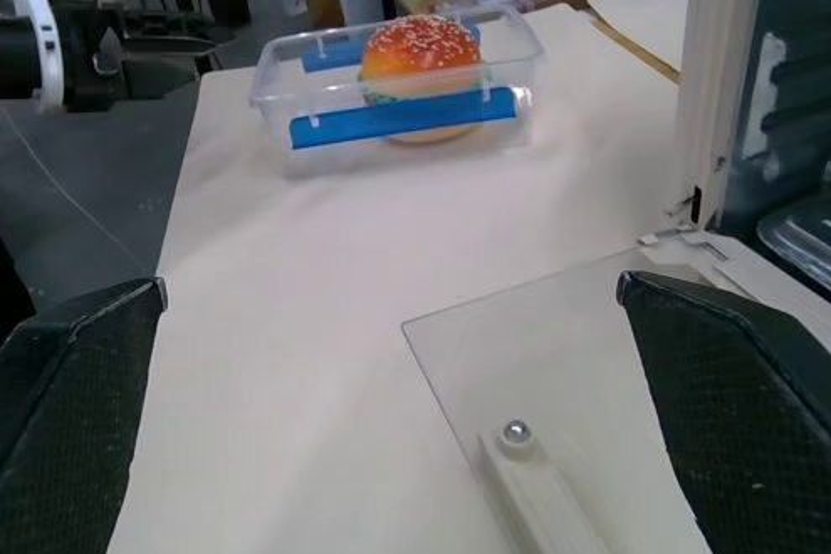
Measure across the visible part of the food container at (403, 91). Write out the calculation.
Physical size: about 18.3 cm
Endpoints: (258, 110), (533, 75)
Size in pixels = sqrt((533 - 258)^2 + (110 - 75)^2) = 277 px
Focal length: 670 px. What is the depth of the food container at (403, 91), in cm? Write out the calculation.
Depth = focal length * physical size / size in pixels = 670 * 18.3 / 277 = 44.3 cm
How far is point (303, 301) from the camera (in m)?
0.363
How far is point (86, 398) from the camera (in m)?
0.072
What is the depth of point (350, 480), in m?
0.262
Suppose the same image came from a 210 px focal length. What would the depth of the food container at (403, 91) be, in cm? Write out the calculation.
Depth = focal length * physical size / size in pixels = 210 * 18.3 / 277 = 13.9 cm
